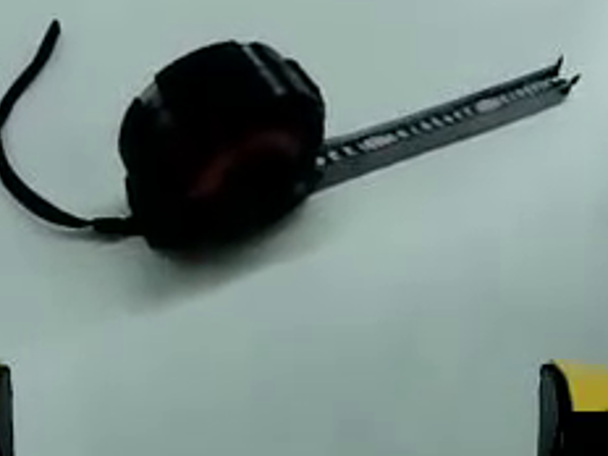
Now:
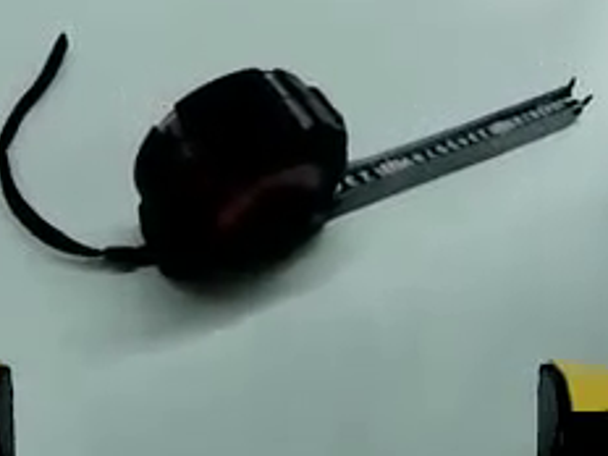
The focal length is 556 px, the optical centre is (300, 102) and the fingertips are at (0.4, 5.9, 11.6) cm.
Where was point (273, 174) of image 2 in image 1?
[248, 140]
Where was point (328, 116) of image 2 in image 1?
[304, 86]
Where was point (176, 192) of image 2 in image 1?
[158, 161]
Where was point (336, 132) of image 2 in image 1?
[312, 101]
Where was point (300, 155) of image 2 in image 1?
[274, 123]
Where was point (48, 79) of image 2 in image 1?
[41, 62]
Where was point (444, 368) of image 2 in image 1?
[435, 349]
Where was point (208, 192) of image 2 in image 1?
[187, 160]
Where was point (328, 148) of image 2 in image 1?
[305, 117]
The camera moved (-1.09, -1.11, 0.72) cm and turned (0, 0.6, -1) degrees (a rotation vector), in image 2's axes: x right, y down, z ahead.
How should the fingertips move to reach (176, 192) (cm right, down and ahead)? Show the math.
Same point in image 1: (158, 161)
Lens distortion: small
Corrected for the turn = (158, 161) rotated by (0, -0.6, 1) degrees = (151, 159)
Parallax in y = 159 - 192 = -33 px
Pixels from centre = 159 - 102 = 57 px
Depth = (focal length * move down - pixels from centre * move ahead) / parallax = (556 * (-1.11) - 57 * 0.72) / (-33) = (-617.16 - 41.04) / (-33) = -658.2 / (-33) = 19.9 cm
Right of the camera = (x - centre x) * depth / focal length = (176 - 300) * 19.9 / 556 = -4.4 cm
Down from the camera = (y - centre y) * depth / focal length = (192 - 102) * 19.9 / 556 = 3.2 cm
Offset = (right, down, depth) - fingertips = (-4.4, 3.2, 19.9) - (0.4, 5.9, 11.6) = (-4.8, -2.7, 8.3) cm
Would closing now pinch that exact spot? no
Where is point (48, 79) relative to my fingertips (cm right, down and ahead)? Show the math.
Same point in image 1: (41, 62)
Lens distortion: too large to triangulate
Estimated depth ≈ 28.2 cm
Right of the camera ≈ -13.7 cm
Down from the camera ≈ -1.2 cm
Offset = (right, down, depth) - fingertips = (-13.7, -1.2, 28.2) - (0.4, 5.9, 11.6) = (-14.1, -7.1, 16.6) cm
Would closing now pinch that exact spot? no
